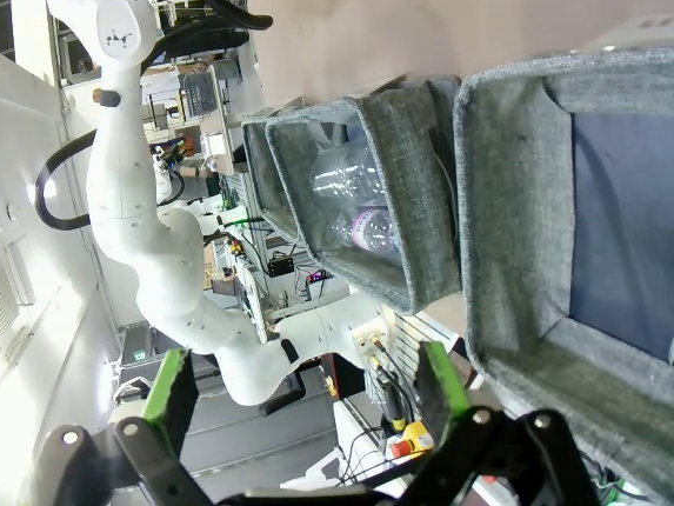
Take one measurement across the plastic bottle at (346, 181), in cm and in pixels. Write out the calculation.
True size ≈ 8.3 cm
Edges: (345, 144), (348, 205)
Apparent size = √((348 - 345)² + (205 - 144)²) = 61 px
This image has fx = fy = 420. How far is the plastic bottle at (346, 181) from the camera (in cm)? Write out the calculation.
Depth = focal length × true size / apparent size = 420 × 8.3 / 61 = 57.1 cm
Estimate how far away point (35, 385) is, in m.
2.680
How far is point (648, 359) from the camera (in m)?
0.212
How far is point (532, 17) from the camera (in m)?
0.255
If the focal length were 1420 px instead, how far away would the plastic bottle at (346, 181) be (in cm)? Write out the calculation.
Depth = focal length × true size / apparent size = 1420 × 8.3 / 61 = 193.2 cm
